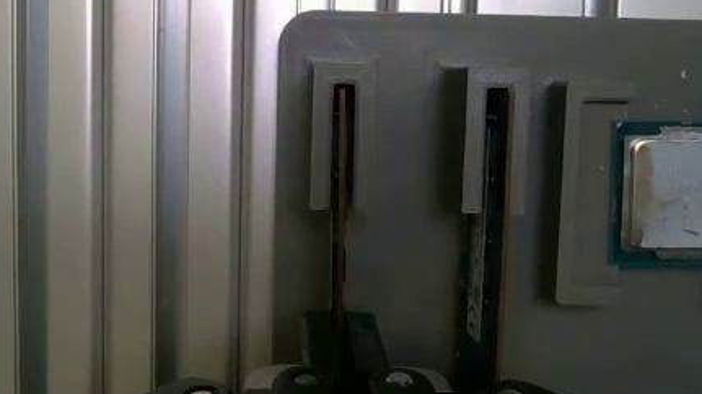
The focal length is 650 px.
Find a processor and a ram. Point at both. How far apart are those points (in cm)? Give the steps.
Processor: at (686, 192), depth ≈ 16.1 cm
Ram: at (342, 189), depth ≈ 16.2 cm
Gap in the image plane ≈ 8.7 cm
Depth gap = 16.2 - 16.1 = 0.1 cm
Total distance = sqrt(gap in the image plane^2 + depth gap^2) = sqrt(8.7^2 + 0.1^2) = 8.7 cm
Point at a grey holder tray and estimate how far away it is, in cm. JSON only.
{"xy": [419, 61], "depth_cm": 17.1}
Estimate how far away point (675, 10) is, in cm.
17.5
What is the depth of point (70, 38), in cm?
17.8
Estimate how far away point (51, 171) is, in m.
0.180
